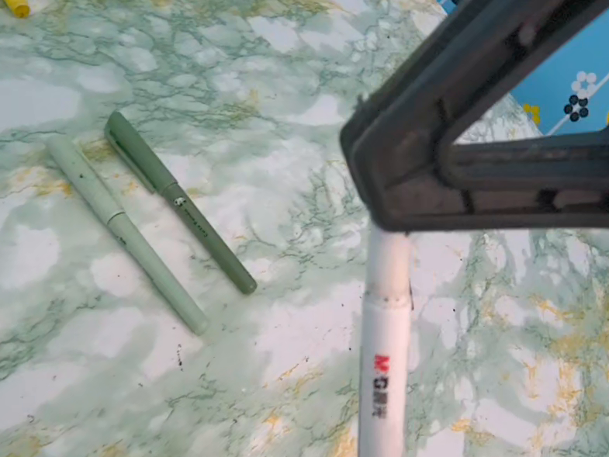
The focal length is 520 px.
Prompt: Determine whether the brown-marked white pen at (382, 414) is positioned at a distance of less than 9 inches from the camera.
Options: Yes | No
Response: Yes

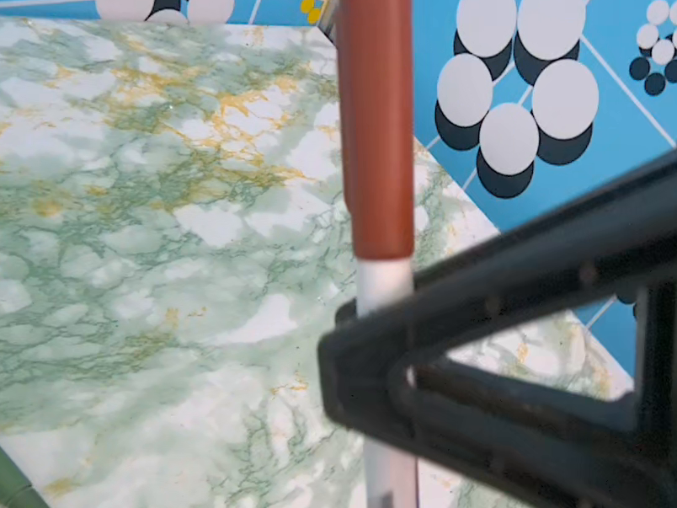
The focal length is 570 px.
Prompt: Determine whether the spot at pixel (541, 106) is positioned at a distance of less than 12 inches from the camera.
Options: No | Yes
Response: No

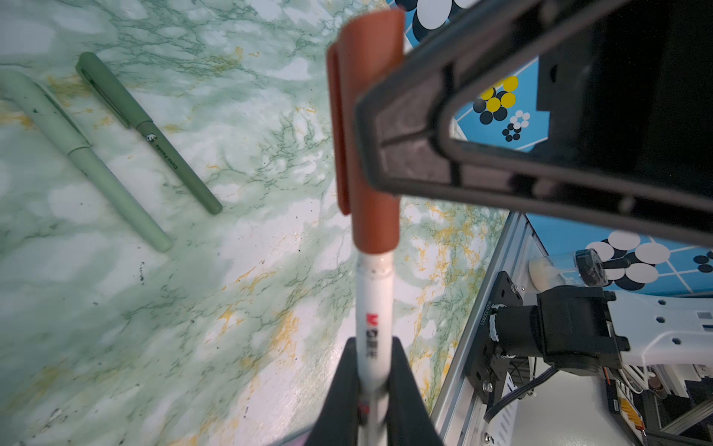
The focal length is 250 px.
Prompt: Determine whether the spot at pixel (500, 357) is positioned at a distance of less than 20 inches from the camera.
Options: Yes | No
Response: Yes

